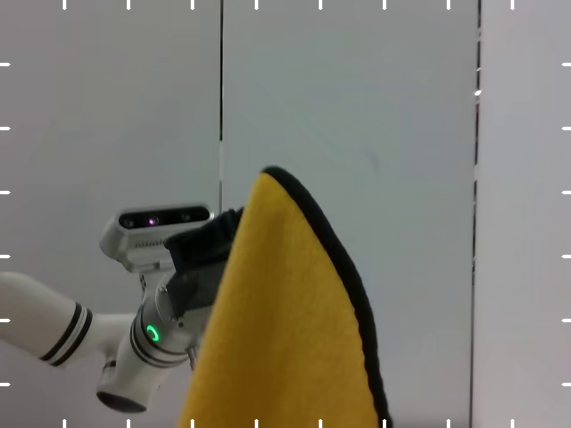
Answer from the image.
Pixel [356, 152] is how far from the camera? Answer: 79.9 centimeters.
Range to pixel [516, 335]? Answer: 72.5 centimeters.
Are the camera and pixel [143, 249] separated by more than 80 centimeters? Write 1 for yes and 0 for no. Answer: 0
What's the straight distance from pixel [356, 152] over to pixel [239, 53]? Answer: 22.0 centimeters.
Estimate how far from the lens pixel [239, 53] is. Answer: 76.6 centimeters.
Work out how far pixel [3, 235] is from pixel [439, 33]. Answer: 67.7 centimeters.
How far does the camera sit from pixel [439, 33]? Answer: 81.7 centimeters.
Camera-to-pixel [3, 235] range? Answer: 71.1 centimeters.
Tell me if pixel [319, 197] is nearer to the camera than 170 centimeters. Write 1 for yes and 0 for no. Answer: 1
